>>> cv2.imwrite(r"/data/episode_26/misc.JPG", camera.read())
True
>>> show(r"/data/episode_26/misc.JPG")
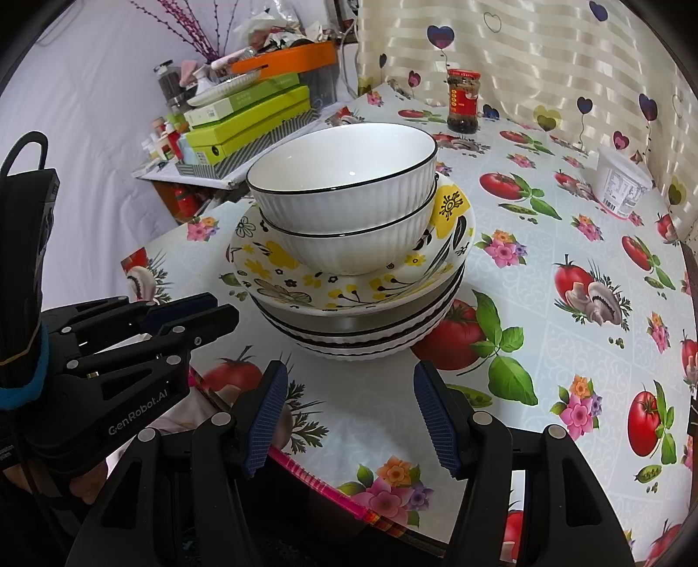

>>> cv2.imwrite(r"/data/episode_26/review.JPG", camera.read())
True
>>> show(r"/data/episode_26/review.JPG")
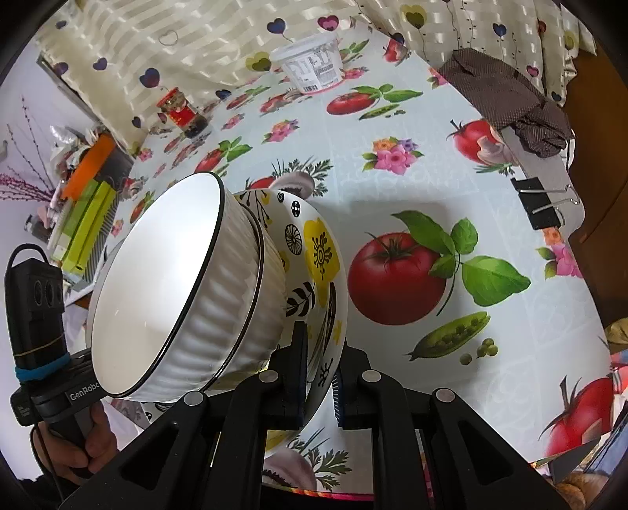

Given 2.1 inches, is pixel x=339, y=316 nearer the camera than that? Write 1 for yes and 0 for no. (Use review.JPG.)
0
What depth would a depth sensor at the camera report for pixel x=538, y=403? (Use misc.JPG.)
~6.2 inches
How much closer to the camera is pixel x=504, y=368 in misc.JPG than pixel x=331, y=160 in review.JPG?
1.9 inches
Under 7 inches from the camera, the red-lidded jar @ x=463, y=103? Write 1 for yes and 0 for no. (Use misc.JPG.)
0
